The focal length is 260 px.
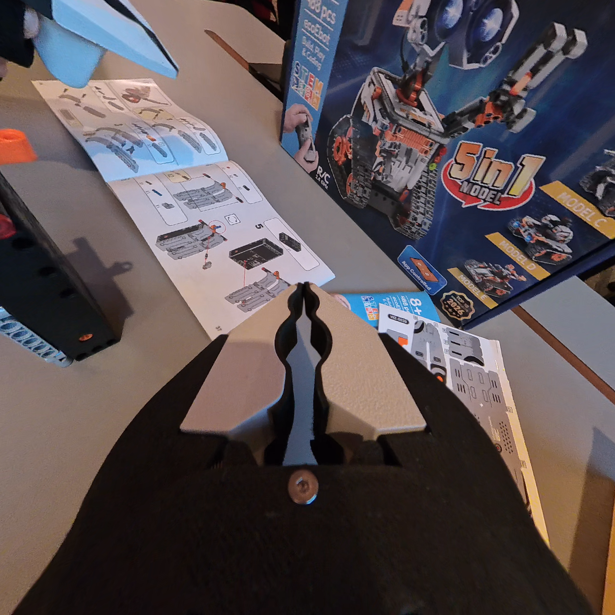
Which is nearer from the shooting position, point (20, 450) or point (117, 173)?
point (20, 450)

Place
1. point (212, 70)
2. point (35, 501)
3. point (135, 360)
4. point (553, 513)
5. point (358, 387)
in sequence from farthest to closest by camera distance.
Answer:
point (212, 70) → point (553, 513) → point (135, 360) → point (35, 501) → point (358, 387)

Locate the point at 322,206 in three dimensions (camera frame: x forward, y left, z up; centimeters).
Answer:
(30.0, -1.7, 11.7)

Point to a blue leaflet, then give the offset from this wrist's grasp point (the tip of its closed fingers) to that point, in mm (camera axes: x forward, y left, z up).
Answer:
(392, 304), offset (90, -82, -11)

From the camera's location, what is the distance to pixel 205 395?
0.073 meters

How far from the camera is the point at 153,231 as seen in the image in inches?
8.46

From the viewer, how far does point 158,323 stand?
18.3cm

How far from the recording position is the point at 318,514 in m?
0.047

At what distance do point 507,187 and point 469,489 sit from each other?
20.0 centimetres

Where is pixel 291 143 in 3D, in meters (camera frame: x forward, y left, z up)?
(0.321, 0.020, 0.205)

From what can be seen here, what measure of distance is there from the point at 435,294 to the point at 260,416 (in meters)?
0.241

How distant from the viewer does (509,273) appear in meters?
0.198

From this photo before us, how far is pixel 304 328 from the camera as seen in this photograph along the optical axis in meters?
0.212

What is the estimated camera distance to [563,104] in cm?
14.1

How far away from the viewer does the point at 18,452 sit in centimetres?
13.1

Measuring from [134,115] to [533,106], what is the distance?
36.2 cm

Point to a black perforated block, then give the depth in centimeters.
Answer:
[50,282], 11.0 centimeters

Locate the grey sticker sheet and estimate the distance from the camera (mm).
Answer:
(472, 382), 226 mm

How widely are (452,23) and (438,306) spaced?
0.207 meters

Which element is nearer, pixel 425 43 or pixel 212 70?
pixel 425 43
